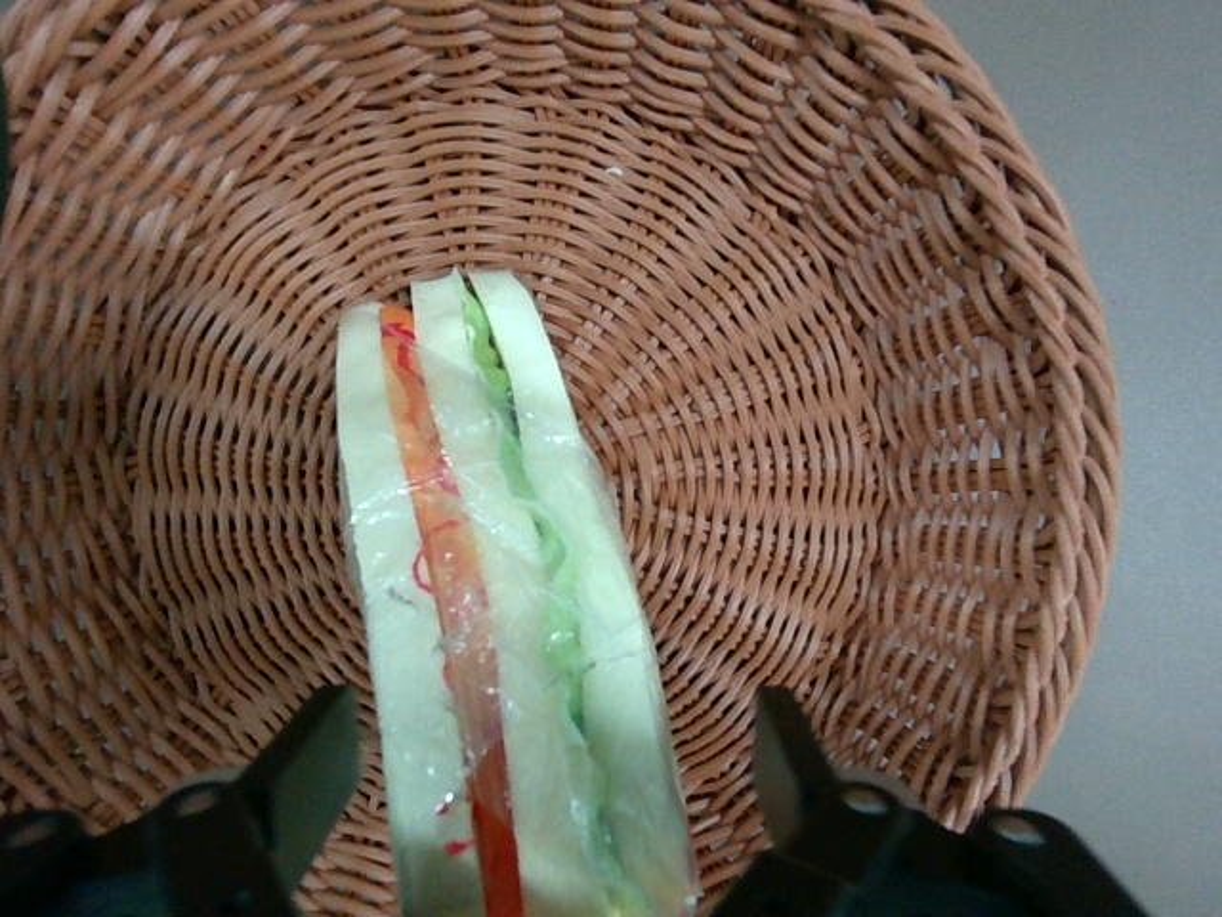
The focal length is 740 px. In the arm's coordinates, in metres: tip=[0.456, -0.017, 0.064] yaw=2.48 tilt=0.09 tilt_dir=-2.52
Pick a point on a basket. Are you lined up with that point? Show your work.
Basket: at (860, 344)
Spot straight below the gripper: (561, 705)
Error right in the picture ≈ 0.083 m
Error up in the picture ≈ 0.082 m
Picture right, in the arm's axes = (cos(yaw), sin(yaw)) = (cos(2.48), sin(2.48)) = (-0.789, 0.614)
Picture up, in the arm's axes = (-sin(yaw), cos(yaw)) = (-0.614, -0.789)
Move = error right × picture right + error up × picture up = 0.083 × (-0.789, 0.614) + 0.082 × (-0.614, -0.789) = (-0.116, -0.014) m
New position = tip + move = (0.456, -0.017) + (-0.116, -0.014) = (0.340, -0.031) m
Length of the move = √((-0.116)² + (-0.014)²) = 0.117 m
Lined up (within 0.02 m)? 0.117 ≥ 0.02, so no
